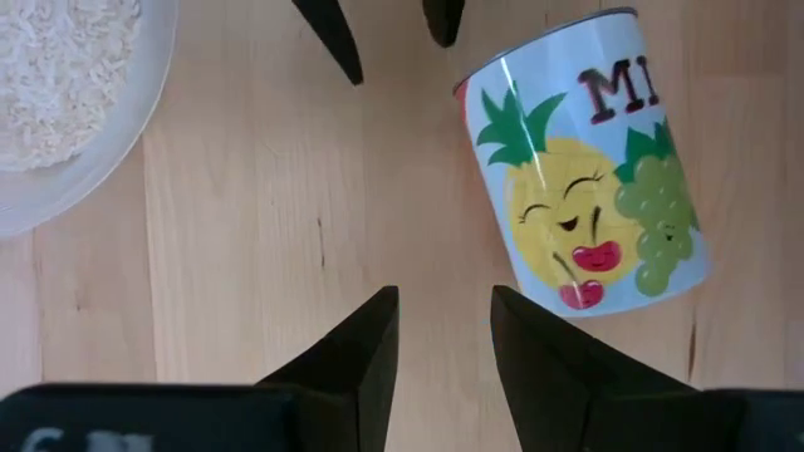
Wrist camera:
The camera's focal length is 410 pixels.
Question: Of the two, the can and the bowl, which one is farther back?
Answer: the bowl

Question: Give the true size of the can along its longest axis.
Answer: 91 millimetres

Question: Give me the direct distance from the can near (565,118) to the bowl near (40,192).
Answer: 202 millimetres

